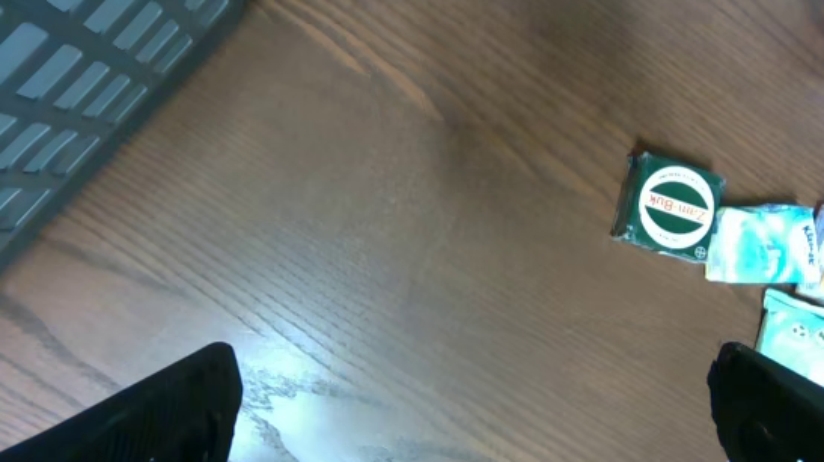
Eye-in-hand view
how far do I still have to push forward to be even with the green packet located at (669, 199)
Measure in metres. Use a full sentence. In the pointing direction, the distance still to close between the jaws and the green packet located at (669, 199) is 0.227 metres.
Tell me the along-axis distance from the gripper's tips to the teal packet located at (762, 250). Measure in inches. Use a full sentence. Along where the gripper points, the separation between its tips and the teal packet located at (762, 250) is 8.4 inches.
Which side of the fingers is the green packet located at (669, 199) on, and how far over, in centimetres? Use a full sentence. The lateral shift required before the jaws line up with the green packet located at (669, 199) is 13.5 centimetres right.
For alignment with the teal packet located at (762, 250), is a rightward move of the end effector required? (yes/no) yes
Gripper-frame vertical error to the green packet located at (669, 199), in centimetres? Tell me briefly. It's 7.3 centimetres down in the gripper's frame.
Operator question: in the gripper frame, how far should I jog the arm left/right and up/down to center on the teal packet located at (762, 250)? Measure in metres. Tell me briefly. Move 0.200 metres right and 0.105 metres down.
